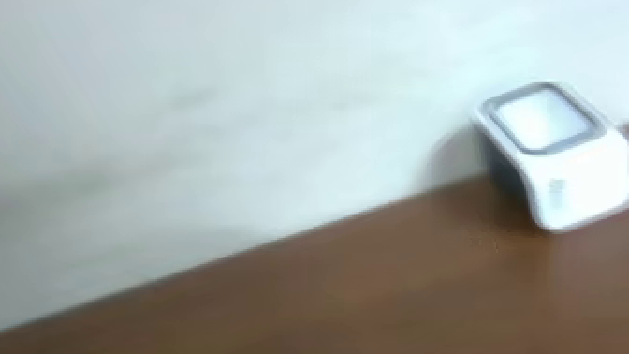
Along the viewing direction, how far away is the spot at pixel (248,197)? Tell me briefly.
24.6 inches, roughly.
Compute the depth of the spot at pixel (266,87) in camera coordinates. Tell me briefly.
The depth is 23.0 inches.
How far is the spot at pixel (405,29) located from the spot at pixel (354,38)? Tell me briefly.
~1.9 inches
